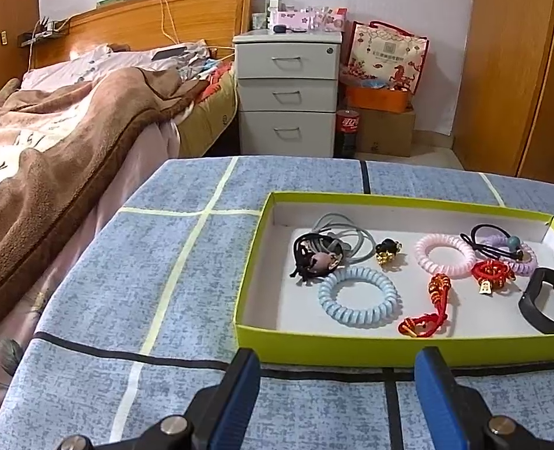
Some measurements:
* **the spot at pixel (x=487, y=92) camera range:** 117 cm
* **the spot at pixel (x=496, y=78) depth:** 109 cm
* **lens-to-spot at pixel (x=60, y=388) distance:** 18 cm
